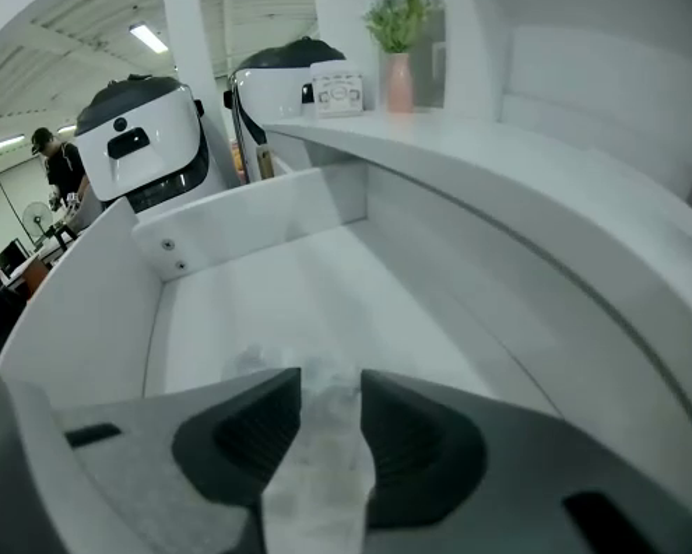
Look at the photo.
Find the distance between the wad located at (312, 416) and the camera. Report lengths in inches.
4.8 inches
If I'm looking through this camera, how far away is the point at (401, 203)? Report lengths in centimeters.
20.5 centimeters
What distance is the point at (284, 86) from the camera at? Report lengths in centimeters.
62.7 centimeters
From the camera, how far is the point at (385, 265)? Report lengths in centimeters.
22.1 centimeters
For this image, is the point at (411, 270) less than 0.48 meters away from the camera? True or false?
true
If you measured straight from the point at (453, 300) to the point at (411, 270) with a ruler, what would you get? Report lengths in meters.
0.051 meters
